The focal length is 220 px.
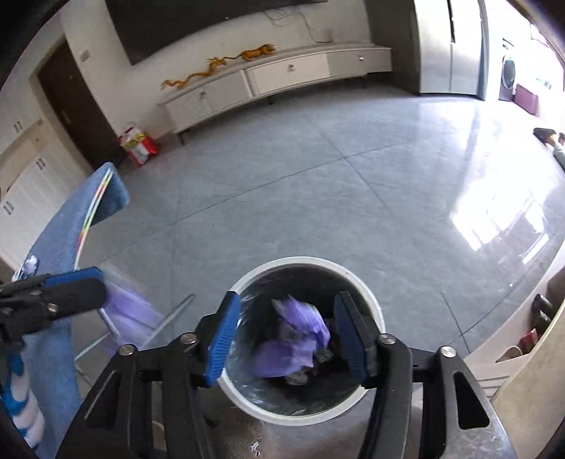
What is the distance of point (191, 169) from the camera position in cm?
111.3

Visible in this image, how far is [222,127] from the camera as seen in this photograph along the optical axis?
1371 mm

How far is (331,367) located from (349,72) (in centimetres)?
177.1

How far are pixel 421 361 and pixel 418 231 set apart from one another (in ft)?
2.045

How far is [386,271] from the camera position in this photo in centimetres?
53.7

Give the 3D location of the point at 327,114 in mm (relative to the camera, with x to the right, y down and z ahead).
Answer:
(241, -753, 1136)

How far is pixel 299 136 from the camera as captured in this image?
40.58 inches

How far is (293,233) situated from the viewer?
68.2 cm

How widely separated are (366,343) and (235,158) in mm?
1113

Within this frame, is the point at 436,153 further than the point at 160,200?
No

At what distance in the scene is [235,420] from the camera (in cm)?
37.7

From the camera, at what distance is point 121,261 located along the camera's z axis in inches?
32.63

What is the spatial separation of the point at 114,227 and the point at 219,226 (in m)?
0.848

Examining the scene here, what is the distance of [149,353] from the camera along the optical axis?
6.8cm

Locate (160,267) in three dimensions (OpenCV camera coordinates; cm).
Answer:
(-48.4, 10.4, 73.5)

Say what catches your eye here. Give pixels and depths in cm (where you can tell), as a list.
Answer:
- blue-covered worktop (60, 240)
- purple trash (304, 328)
- white-rimmed bin (367, 293): 27.0 cm

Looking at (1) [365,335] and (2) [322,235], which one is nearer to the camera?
(1) [365,335]

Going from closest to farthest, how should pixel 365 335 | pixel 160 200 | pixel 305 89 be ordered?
pixel 365 335 < pixel 160 200 < pixel 305 89
